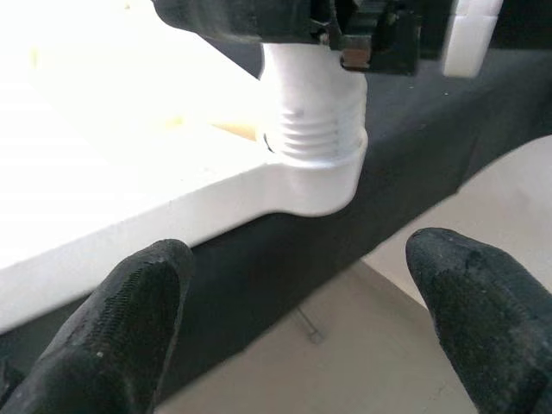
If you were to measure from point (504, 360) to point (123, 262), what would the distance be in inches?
3.18

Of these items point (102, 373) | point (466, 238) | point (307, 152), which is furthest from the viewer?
point (307, 152)

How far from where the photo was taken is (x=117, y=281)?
7.3 cm

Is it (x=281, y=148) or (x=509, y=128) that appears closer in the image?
(x=281, y=148)

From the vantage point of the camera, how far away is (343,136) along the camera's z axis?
7.99 inches

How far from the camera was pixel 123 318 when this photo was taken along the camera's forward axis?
0.067 meters

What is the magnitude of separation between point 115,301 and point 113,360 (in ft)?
0.037

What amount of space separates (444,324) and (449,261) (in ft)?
0.049

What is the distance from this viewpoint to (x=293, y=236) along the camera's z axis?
0.234 m

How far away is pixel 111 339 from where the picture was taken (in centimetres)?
6.3

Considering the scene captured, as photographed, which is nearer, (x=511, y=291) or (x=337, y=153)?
(x=511, y=291)

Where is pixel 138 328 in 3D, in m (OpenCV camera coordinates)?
(-0.028, 0.024, 0.070)

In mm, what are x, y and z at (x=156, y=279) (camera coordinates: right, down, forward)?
(-27, 16, 79)

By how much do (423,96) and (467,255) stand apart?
28.5 centimetres

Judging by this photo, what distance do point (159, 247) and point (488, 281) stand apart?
7.6cm

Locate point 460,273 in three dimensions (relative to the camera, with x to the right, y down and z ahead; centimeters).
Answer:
(4.0, 1.5, 7.8)

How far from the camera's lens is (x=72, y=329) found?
2.46 inches

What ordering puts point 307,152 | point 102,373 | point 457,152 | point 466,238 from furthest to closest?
point 457,152, point 307,152, point 466,238, point 102,373

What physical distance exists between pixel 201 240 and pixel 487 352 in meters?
0.173

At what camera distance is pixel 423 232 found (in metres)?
0.099

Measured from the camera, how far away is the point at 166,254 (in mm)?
87

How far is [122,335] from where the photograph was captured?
0.066 m

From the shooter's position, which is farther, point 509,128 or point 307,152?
point 509,128
